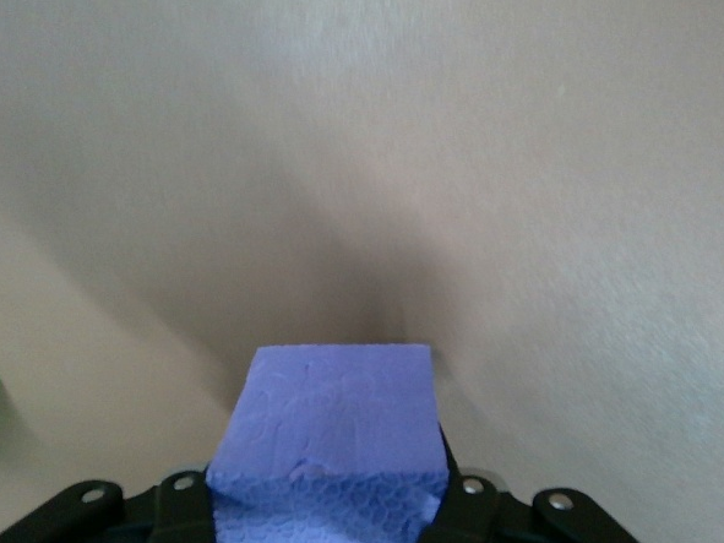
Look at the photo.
Along the camera's viewing axis, the point at (360, 44) is 6.1 inches out.
A straight line from the point at (353, 265) to the point at (360, 44) would be 2.9 inches long.
The Euclidean distance from the point at (526, 461) to the point at (591, 535) measures 3.6 inches.
In camera coordinates, the point at (353, 265) has a depth of 6.9 inches.
